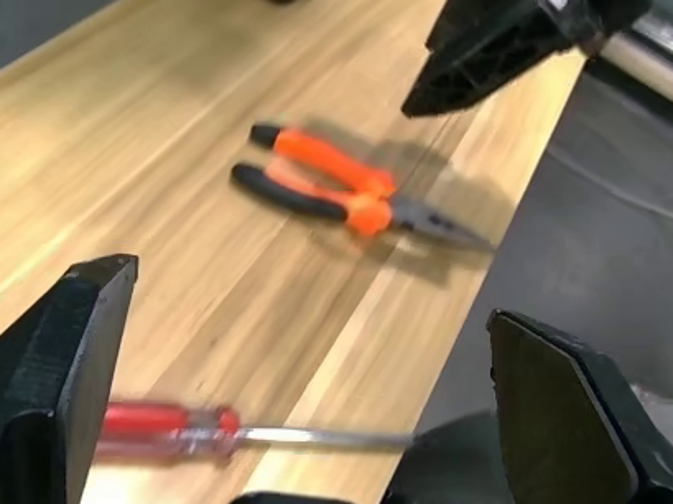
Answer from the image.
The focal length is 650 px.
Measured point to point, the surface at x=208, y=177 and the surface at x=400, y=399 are 0.16 meters apart.
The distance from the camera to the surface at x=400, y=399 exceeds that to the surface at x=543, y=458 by 0.20 meters.
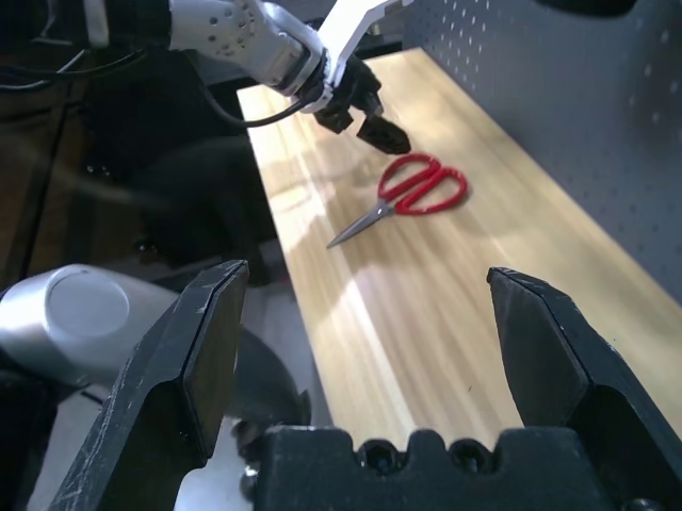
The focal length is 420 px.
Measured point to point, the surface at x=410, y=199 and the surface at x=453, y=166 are 0.08 meters apart.
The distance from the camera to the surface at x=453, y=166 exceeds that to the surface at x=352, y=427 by 0.17 meters.
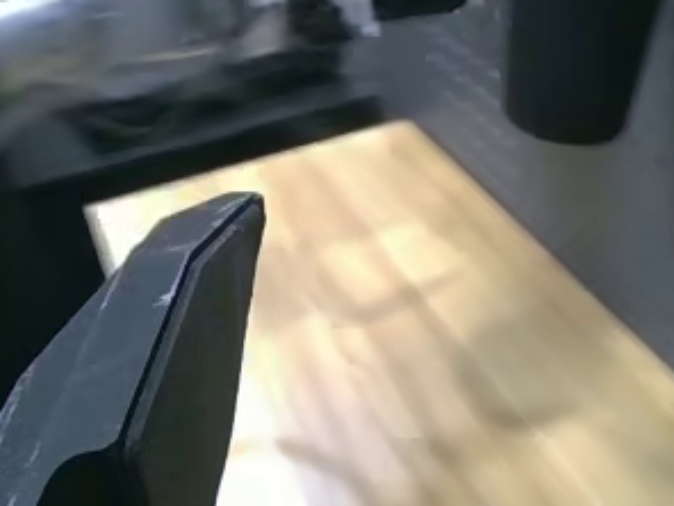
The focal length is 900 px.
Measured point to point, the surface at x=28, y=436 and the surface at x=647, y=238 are 0.50 meters apart.
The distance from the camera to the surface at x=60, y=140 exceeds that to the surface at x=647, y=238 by 0.56 meters.
